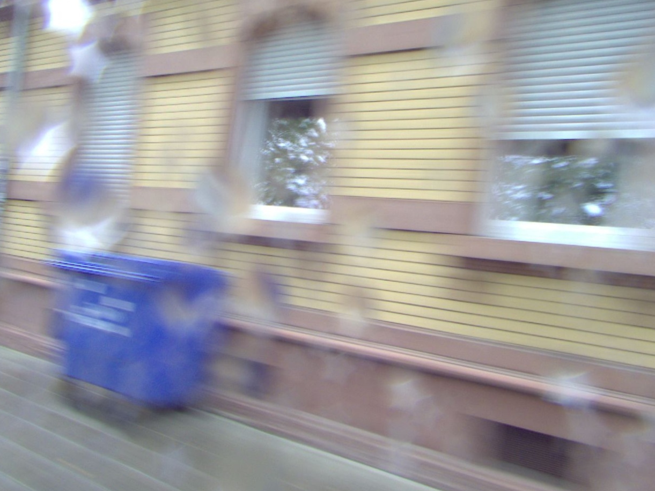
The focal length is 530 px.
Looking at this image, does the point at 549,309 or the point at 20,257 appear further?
the point at 20,257

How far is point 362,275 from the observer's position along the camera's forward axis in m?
4.27

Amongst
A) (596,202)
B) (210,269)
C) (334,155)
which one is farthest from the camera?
(596,202)

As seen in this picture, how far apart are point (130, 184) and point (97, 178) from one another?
0.89 m

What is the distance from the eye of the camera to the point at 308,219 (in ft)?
15.7

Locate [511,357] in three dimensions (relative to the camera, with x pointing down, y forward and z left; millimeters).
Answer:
(739, 3604, -1251)

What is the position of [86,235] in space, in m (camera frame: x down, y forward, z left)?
(-0.11, 5.97, 2.75)

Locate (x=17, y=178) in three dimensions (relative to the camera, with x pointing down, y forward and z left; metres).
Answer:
(-0.83, 6.81, 4.03)

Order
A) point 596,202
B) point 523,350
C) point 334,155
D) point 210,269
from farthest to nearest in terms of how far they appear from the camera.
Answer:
point 596,202
point 210,269
point 334,155
point 523,350

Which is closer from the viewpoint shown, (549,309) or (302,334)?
(549,309)

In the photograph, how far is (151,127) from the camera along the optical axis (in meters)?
5.68

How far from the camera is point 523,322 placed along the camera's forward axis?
3634mm

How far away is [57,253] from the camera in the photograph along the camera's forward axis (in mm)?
6204

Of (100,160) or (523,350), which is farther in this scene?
(100,160)

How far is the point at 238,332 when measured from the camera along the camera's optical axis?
4733mm

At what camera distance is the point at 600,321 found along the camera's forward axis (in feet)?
11.3

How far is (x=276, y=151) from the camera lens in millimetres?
5524

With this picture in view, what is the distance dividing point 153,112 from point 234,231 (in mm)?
1819

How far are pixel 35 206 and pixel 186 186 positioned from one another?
2546 millimetres

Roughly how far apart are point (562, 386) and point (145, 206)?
4.25 m

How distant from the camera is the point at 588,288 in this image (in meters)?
3.51

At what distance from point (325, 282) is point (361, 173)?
0.91 m

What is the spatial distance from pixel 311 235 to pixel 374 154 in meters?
0.82
